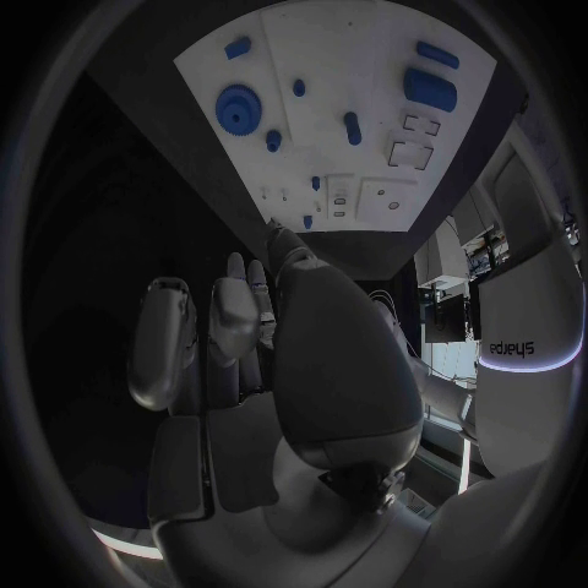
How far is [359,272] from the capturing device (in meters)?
0.670

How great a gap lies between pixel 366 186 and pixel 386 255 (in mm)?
314

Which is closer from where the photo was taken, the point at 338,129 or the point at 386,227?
the point at 338,129

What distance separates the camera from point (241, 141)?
0.207 metres

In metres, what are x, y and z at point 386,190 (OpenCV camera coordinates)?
(0.182, -0.155, 0.258)

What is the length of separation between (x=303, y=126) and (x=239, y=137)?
9.9 centimetres

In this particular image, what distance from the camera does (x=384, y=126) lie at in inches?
6.42

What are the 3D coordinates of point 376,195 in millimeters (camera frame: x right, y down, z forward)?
(169, -153, 275)

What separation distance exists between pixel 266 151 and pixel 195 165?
5.52 inches

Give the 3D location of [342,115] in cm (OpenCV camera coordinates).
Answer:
(6.5, -17.8, 15.4)

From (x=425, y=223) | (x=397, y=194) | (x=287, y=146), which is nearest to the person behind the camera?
(x=287, y=146)

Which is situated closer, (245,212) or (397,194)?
(397,194)

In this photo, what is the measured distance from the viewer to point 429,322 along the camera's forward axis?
1299 mm

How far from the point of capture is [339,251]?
0.524 meters

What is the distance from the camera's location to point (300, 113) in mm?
159

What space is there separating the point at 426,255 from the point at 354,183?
1.515 m

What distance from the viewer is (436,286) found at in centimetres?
121.5

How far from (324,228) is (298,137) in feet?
0.775

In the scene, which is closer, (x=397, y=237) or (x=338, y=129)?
(x=338, y=129)

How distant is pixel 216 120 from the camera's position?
17.2 centimetres

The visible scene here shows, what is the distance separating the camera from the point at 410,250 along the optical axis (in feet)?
1.487

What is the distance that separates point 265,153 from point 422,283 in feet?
5.509

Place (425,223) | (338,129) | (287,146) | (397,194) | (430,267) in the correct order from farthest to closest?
1. (430,267)
2. (425,223)
3. (397,194)
4. (287,146)
5. (338,129)
